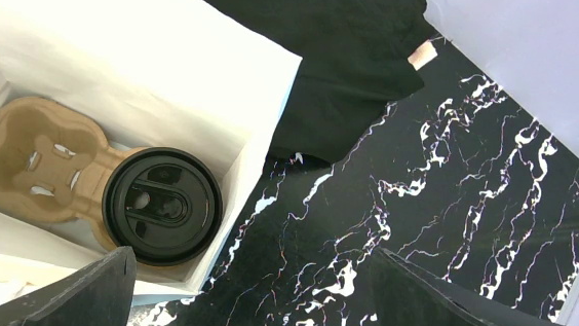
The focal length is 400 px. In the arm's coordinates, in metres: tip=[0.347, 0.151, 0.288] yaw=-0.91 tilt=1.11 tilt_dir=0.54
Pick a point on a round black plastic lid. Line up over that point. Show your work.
Round black plastic lid: pixel (161, 195)
Where the gripper would land: (192, 282)
Error right in the image ≈ -0.034 m
Error up in the image ≈ 0.058 m
Image right, in the arm's axes = (cos(yaw), sin(yaw)) = (cos(-0.91), sin(-0.91)) = (0.614, -0.790)
Image up, in the arm's axes = (-sin(yaw), cos(yaw)) = (0.790, 0.614)
Move = error right · image right + error up · image up = -0.034 · (0.614, -0.790) + 0.058 · (0.790, 0.614) = (0.025, 0.062) m
Target = tip + move = (0.347, 0.151) + (0.025, 0.062) = (0.372, 0.213) m
Distance to move = √(0.025² + 0.062²) = 0.067 m
Lined up before moving (within 0.02 m)? 0.067 ≥ 0.02, so no
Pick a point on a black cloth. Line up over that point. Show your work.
Black cloth: pixel (346, 10)
Where the gripper would land: (192, 282)
Error right in the image ≈ 0.153 m
Error up in the image ≈ 0.286 m
Image right, in the arm's axes = (cos(yaw), sin(yaw)) = (cos(-0.91), sin(-0.91)) = (0.614, -0.790)
Image up, in the arm's axes = (-sin(yaw), cos(yaw)) = (0.790, 0.614)
Move = error right · image right + error up · image up = 0.153 · (0.614, -0.790) + 0.286 · (0.790, 0.614) = (0.320, 0.055) m
Target = tip + move = (0.347, 0.151) + (0.320, 0.055) = (0.667, 0.206) m
Distance to move = √(0.320² + 0.055²) = 0.325 m
Lined up before moving (within 0.02 m)? 0.325 ≥ 0.02, so no
